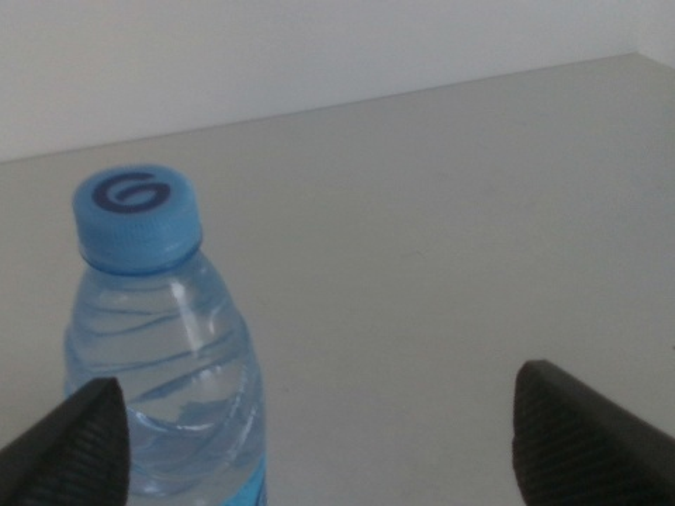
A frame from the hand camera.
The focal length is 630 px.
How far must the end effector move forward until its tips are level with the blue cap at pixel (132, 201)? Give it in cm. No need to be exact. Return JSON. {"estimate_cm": 5}
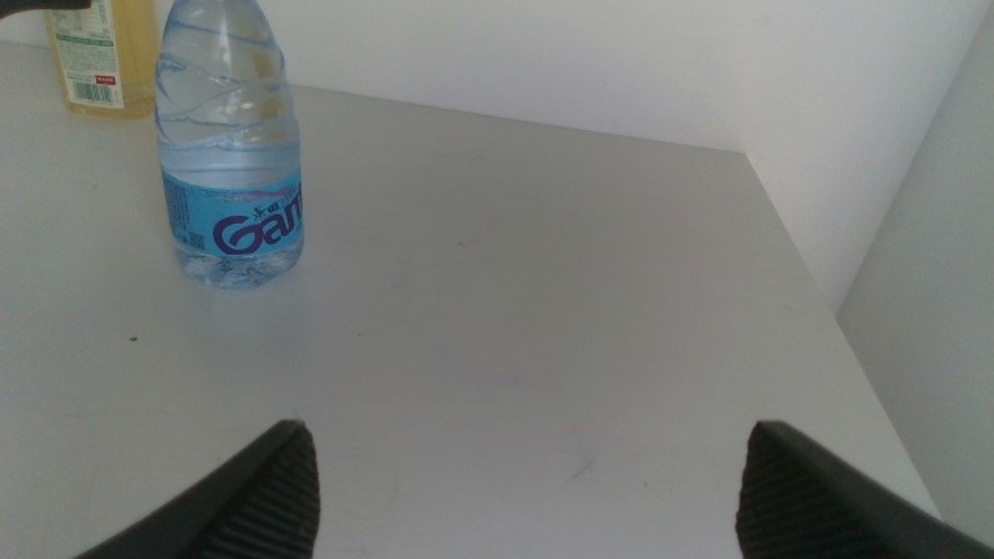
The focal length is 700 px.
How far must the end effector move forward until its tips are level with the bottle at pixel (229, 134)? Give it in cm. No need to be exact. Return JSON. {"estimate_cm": 22}
